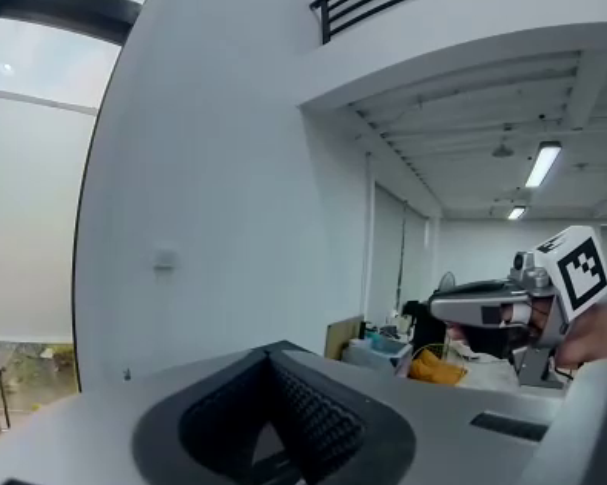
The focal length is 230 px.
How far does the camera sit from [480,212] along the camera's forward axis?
4.914 metres

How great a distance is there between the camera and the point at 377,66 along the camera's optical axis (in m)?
1.151

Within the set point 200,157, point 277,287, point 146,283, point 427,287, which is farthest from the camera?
point 427,287

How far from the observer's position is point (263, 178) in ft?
4.222

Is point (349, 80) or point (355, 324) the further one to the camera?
point (355, 324)

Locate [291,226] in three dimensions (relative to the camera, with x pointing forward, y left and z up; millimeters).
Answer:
(1479, 78, 103)

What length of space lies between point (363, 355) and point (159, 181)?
6.598ft

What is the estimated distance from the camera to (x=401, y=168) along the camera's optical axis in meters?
2.965

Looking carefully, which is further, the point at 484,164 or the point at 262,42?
the point at 484,164

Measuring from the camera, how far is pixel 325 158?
1.728m

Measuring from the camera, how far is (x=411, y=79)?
1.176m

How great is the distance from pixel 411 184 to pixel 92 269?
3.889 m

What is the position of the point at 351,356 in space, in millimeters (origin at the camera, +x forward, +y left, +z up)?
(1995, -448, -1039)

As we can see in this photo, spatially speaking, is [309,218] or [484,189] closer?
[309,218]

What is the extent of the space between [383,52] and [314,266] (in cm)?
145.8

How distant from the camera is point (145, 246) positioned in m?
0.826

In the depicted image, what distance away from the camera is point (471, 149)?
7.821 feet

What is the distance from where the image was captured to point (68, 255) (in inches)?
29.32

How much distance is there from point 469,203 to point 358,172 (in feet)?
12.593

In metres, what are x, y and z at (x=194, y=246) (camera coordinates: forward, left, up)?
(0.997, 0.503, -0.019)

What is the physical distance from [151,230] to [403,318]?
3853mm

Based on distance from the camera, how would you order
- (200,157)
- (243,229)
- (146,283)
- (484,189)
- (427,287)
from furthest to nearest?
(427,287)
(484,189)
(243,229)
(200,157)
(146,283)

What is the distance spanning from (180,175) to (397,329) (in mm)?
3636
